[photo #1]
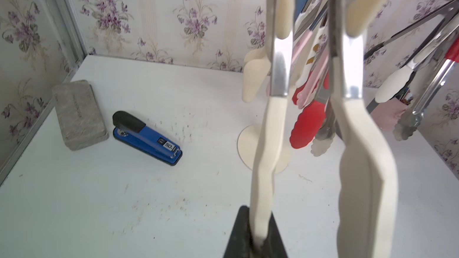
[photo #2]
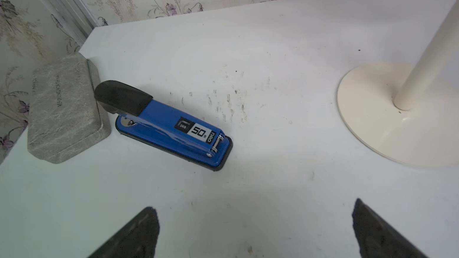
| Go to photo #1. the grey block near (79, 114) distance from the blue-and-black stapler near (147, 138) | 0.154 meters |
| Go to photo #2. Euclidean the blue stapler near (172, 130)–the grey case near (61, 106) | 0.162 meters |
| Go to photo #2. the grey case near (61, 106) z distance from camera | 0.238 meters |
